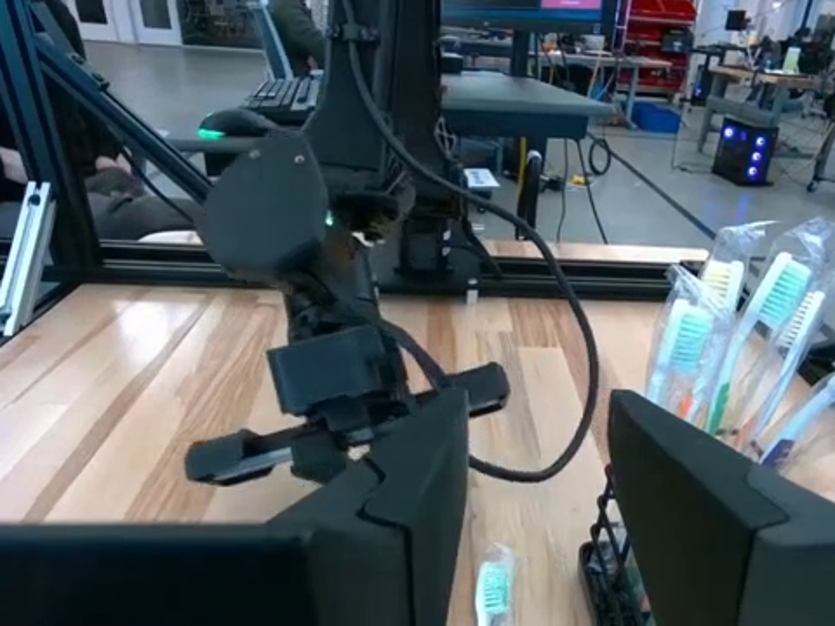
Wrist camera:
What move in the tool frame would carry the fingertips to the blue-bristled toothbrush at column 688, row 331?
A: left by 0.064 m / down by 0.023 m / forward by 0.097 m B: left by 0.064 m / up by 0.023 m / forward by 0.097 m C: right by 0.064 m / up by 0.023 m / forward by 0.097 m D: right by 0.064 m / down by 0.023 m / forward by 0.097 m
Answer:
D
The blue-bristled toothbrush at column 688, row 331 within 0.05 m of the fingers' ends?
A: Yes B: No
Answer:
B
